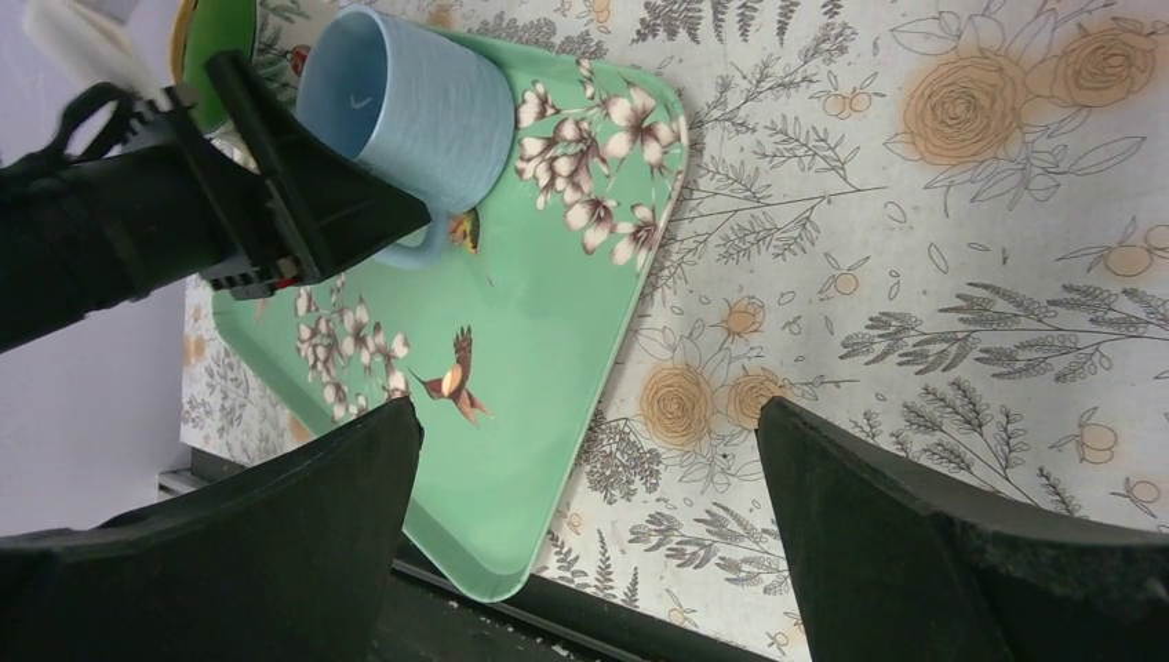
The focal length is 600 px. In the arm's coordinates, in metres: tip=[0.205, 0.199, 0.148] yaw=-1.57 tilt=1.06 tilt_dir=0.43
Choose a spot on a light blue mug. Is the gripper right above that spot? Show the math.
Light blue mug: at (403, 97)
Spot straight below the gripper: (783, 389)
Gap right in the image: about -0.157 m
Gap up in the image: about 0.144 m
Image right, in the arm's axes = (cos(yaw), sin(yaw)) = (cos(-1.57), sin(-1.57)) = (0.001, -1.000)
Image up, in the arm's axes = (-sin(yaw), cos(yaw)) = (1.000, 0.001)
Move = gap right * image right + gap up * image up = -0.157 * (0.001, -1.000) + 0.144 * (1.000, 0.001) = (0.144, 0.157) m
New position = tip + move = (0.205, 0.199) + (0.144, 0.157) = (0.349, 0.356) m
Length of the move = sqrt(0.144^2 + 0.157^2) = 0.213 m
Lined up (within 0.02 m)? 0.213 >= 0.02, so no
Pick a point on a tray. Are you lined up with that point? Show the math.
Tray: at (521, 304)
Spot straight below the gripper: (783, 389)
Gap right in the image: about -0.152 m
Gap up in the image: about 0.047 m
Image right, in the arm's axes = (cos(yaw), sin(yaw)) = (cos(-1.57), sin(-1.57)) = (0.001, -1.000)
Image up, in the arm's axes = (-sin(yaw), cos(yaw)) = (1.000, 0.001)
Move = gap right * image right + gap up * image up = -0.152 * (0.001, -1.000) + 0.047 * (1.000, 0.001) = (0.047, 0.152) m
New position = tip + move = (0.205, 0.199) + (0.047, 0.152) = (0.252, 0.351) m
Length of the move = sqrt(0.047^2 + 0.152^2) = 0.159 m
Lined up (within 0.02 m)? 0.159 >= 0.02, so no
